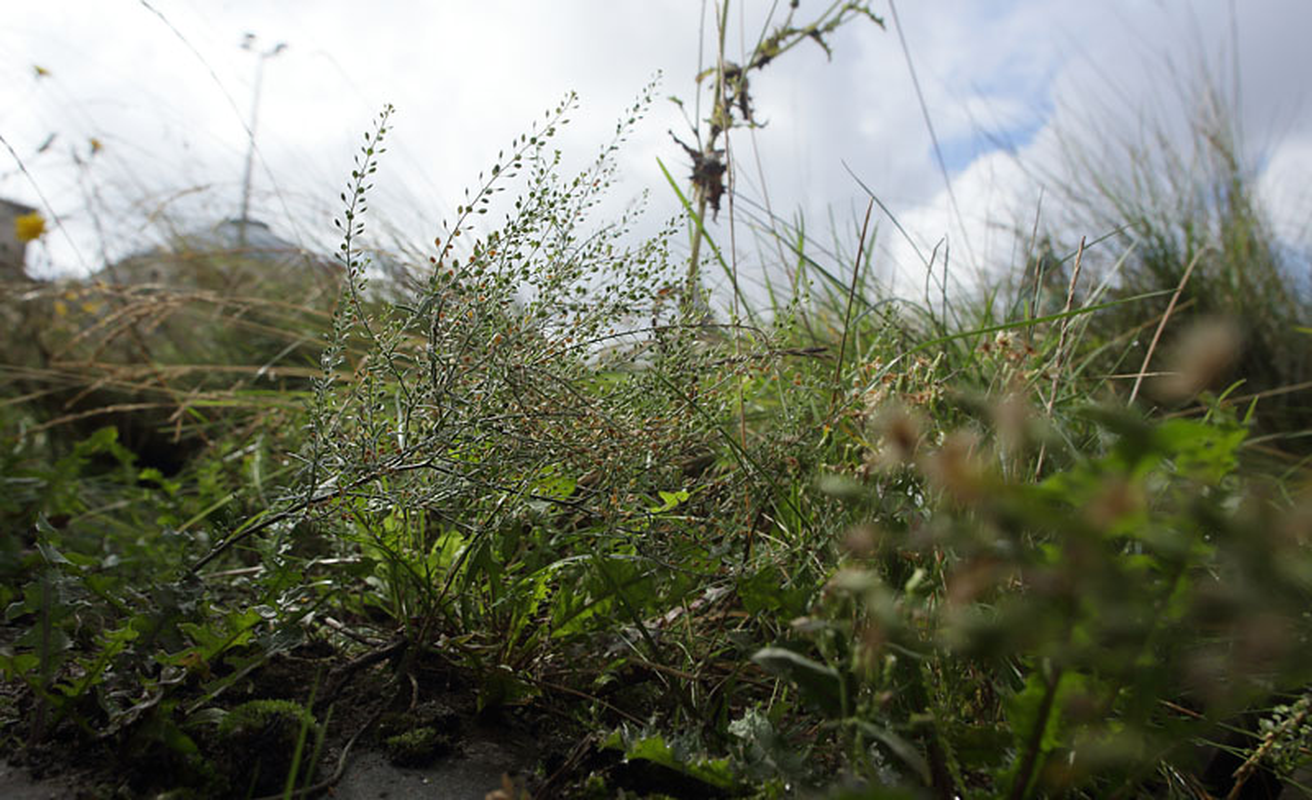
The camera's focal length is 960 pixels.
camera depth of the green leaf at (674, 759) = 12.9 inches
